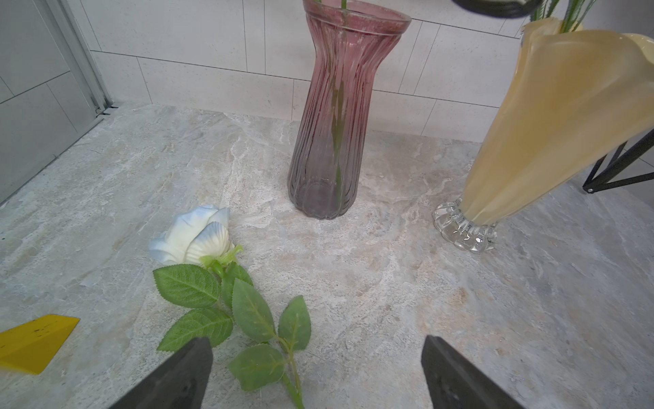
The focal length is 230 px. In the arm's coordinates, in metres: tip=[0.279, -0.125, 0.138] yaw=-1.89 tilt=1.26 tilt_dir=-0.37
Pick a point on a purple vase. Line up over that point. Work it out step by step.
Purple vase: pixel (355, 34)
Where the gripper would land: (295, 399)
Error right in the picture ≈ 0.021 m
Error up in the picture ≈ 0.209 m
Picture right, in the arm's axes = (cos(yaw), sin(yaw)) = (cos(-1.89), sin(-1.89)) = (-0.314, -0.949)
Picture up, in the arm's axes = (-sin(yaw), cos(yaw)) = (0.949, -0.314)
Move = error right × picture right + error up × picture up = 0.021 × (-0.314, -0.949) + 0.209 × (0.949, -0.314) = (0.192, -0.086) m
New position = tip + move = (0.279, -0.125) + (0.192, -0.086) = (0.471, -0.211) m
Length of the move = √(0.192² + (-0.086)²) = 0.210 m
Lined up to begin with (within 0.02 m)? 0.210 ≥ 0.02, so no
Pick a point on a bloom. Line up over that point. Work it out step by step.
Bloom: pixel (196, 236)
Where the gripper would land: (295, 399)
Error right in the picture ≈ -0.103 m
Error up in the picture ≈ 0.104 m
Picture right, in the arm's axes = (cos(yaw), sin(yaw)) = (cos(-1.89), sin(-1.89)) = (-0.314, -0.949)
Picture up, in the arm's axes = (-sin(yaw), cos(yaw)) = (0.949, -0.314)
Move = error right × picture right + error up × picture up = -0.103 × (-0.314, -0.949) + 0.104 × (0.949, -0.314) = (0.131, 0.065) m
New position = tip + move = (0.279, -0.125) + (0.131, 0.065) = (0.410, -0.060) m
Length of the move = √(0.131² + 0.065²) = 0.146 m
Lined up to begin with (within 0.02 m)? 0.146 ≥ 0.02, so no
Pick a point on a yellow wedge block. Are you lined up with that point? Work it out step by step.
Yellow wedge block: pixel (53, 328)
Where the gripper would land: (295, 399)
Error right in the picture ≈ -0.200 m
Error up in the picture ≈ 0.037 m
Picture right, in the arm's axes = (cos(yaw), sin(yaw)) = (cos(-1.89), sin(-1.89)) = (-0.314, -0.949)
Picture up, in the arm's axes = (-sin(yaw), cos(yaw)) = (0.949, -0.314)
Move = error right × picture right + error up × picture up = -0.200 × (-0.314, -0.949) + 0.037 × (0.949, -0.314) = (0.098, 0.178) m
New position = tip + move = (0.279, -0.125) + (0.098, 0.178) = (0.377, 0.053) m
Length of the move = √(0.098² + 0.178²) = 0.203 m
Lined up (within 0.02 m)? 0.203 ≥ 0.02, so no
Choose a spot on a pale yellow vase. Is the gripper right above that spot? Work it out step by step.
Pale yellow vase: pixel (577, 104)
Where the gripper would land: (295, 399)
Error right in the picture ≈ 0.201 m
Error up in the picture ≈ 0.156 m
Picture right, in the arm's axes = (cos(yaw), sin(yaw)) = (cos(-1.89), sin(-1.89)) = (-0.314, -0.949)
Picture up, in the arm's axes = (-sin(yaw), cos(yaw)) = (0.949, -0.314)
Move = error right × picture right + error up × picture up = 0.201 × (-0.314, -0.949) + 0.156 × (0.949, -0.314) = (0.085, -0.240) m
New position = tip + move = (0.279, -0.125) + (0.085, -0.240) = (0.364, -0.365) m
Length of the move = √(0.085² + (-0.240)²) = 0.255 m
Lined up (within 0.02 m)? 0.255 ≥ 0.02, so no
